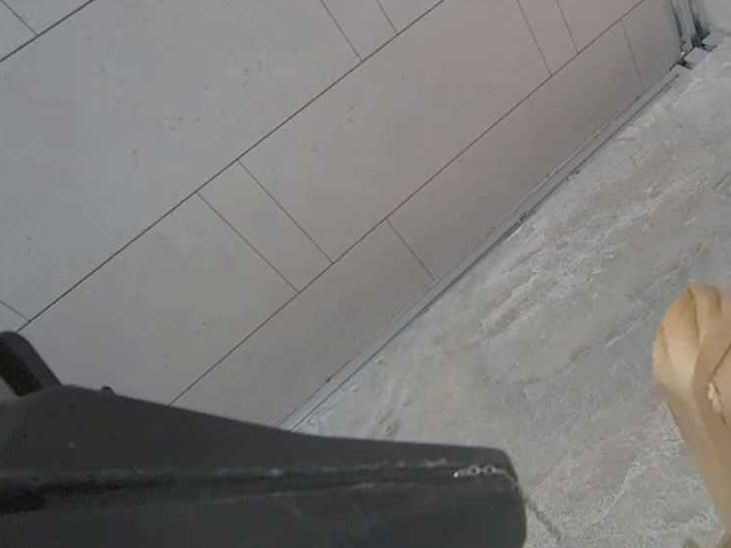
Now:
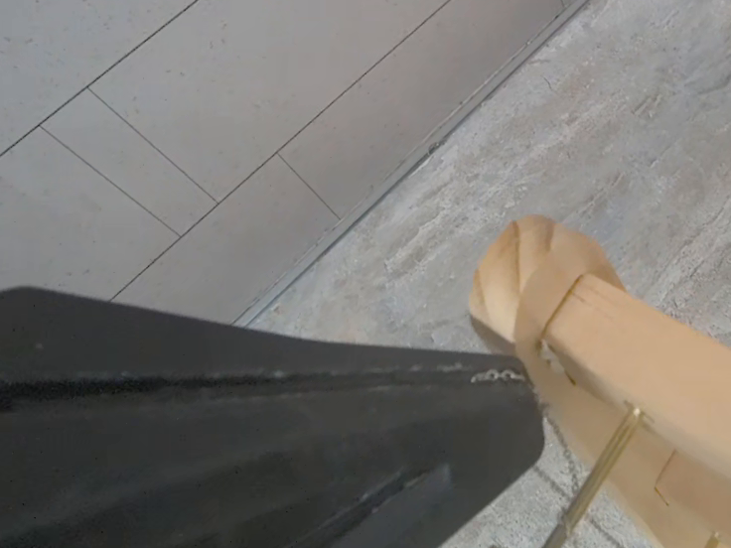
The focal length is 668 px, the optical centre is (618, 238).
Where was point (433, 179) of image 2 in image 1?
[525, 246]
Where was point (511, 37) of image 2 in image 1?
[596, 116]
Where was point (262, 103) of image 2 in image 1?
[377, 174]
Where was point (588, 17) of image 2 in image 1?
[669, 99]
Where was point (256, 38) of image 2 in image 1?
[378, 117]
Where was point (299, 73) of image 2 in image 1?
[410, 148]
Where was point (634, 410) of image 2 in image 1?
out of view
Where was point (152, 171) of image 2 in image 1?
[281, 233]
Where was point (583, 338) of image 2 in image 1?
out of view
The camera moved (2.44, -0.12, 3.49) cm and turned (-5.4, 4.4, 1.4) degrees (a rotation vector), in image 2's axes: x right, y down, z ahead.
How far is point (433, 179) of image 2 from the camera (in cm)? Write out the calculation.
Match in image 1: (525, 246)
Lens distortion: small
Corrected for the turn = (525, 246) rotated by (5.4, -4.4, -1.4) degrees = (471, 186)
Parallax in x = 471 − 433 = 38 px
Pixels from centre = 471 − 618 = -147 px
Depth = (focal length × move right − pixels from centre × move ahead) ÷ parallax = (668 × 2.44 − (-147) × 3.49) ÷ 38 = (1629.92 − (-513.03)) ÷ 38 = 2142.95 ÷ 38 = 56.4 cm
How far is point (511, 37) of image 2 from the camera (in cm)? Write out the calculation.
Match in image 1: (596, 116)
Lens distortion: small, but non-square pixels can throw off triangulation
Depth ≈ 68.7 cm
